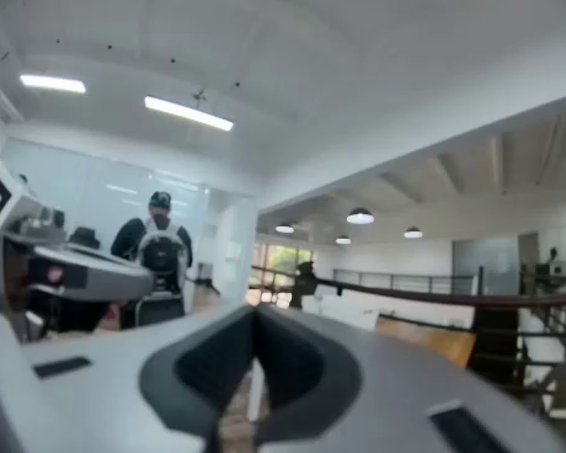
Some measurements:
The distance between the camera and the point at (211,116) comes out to 2.06 meters.
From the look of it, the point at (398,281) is 6.79 meters from the camera.
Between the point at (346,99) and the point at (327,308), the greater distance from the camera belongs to the point at (346,99).
